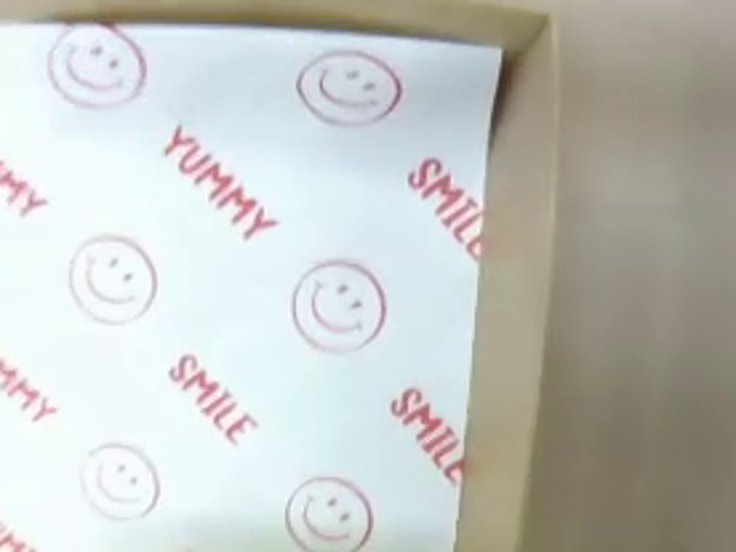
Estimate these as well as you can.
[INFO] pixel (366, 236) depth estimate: 180 millimetres
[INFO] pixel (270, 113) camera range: 172 millimetres
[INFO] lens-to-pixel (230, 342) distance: 186 millimetres
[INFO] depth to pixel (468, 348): 181 millimetres
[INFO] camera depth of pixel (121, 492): 195 millimetres
